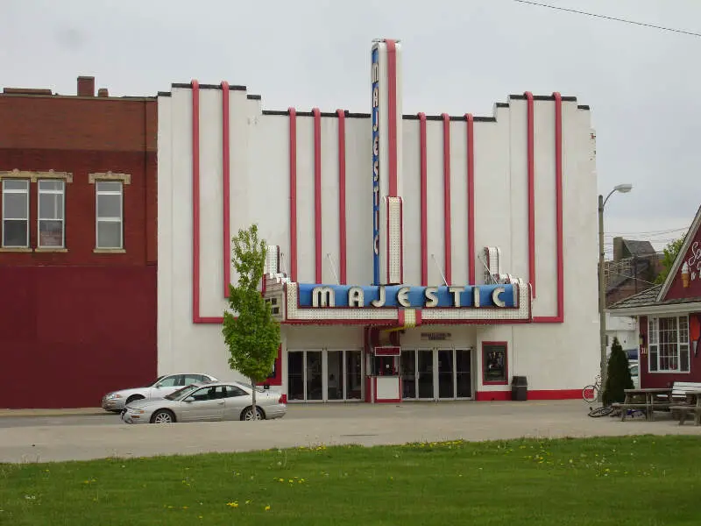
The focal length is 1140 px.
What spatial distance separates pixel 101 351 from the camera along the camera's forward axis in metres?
44.2

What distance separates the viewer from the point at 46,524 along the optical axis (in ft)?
40.4

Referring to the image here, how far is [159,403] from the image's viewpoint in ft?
105

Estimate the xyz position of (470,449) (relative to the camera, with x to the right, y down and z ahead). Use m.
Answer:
(2.21, 3.42, 20.83)

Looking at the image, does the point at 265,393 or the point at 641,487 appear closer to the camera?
the point at 641,487

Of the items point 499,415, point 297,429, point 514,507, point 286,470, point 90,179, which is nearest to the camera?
point 514,507

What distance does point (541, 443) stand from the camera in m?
21.8

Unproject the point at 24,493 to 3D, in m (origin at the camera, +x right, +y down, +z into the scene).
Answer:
(-4.34, 3.06, 15.10)

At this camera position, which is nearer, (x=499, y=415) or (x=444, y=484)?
(x=444, y=484)

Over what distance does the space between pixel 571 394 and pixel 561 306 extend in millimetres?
3765

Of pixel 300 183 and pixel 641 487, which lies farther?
pixel 300 183

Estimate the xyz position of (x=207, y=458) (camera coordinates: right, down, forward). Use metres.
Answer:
(-2.48, 3.37, 19.62)

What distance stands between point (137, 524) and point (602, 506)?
5.38 m

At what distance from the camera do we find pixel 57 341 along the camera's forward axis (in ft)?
144

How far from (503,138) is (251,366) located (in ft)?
62.2

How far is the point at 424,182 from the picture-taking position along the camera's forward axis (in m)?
47.3

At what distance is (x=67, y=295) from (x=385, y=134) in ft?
46.1

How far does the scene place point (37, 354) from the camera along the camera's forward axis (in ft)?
143

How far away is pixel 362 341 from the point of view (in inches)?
1850

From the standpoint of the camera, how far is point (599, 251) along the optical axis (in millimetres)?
39188

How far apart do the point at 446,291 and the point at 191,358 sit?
1045 cm

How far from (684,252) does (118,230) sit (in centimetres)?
2187

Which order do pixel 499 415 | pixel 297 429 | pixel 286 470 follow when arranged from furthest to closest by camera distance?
pixel 499 415
pixel 297 429
pixel 286 470
